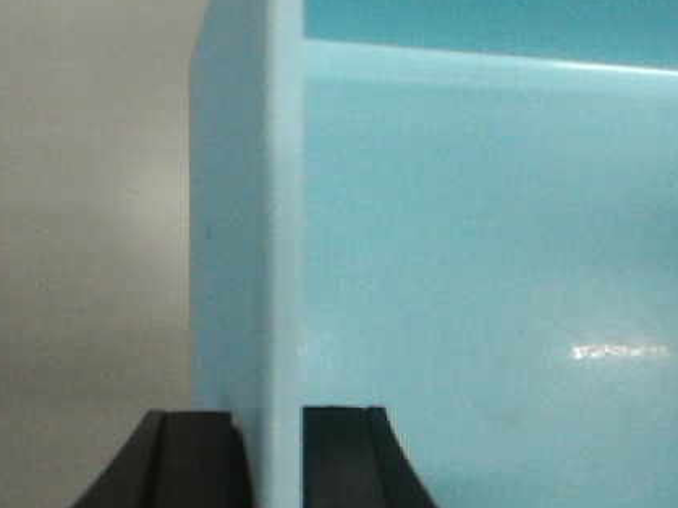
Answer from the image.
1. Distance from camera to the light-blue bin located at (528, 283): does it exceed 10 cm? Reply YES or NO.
YES
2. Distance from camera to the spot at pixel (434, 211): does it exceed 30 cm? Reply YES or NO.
NO
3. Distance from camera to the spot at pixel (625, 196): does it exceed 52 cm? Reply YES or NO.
NO
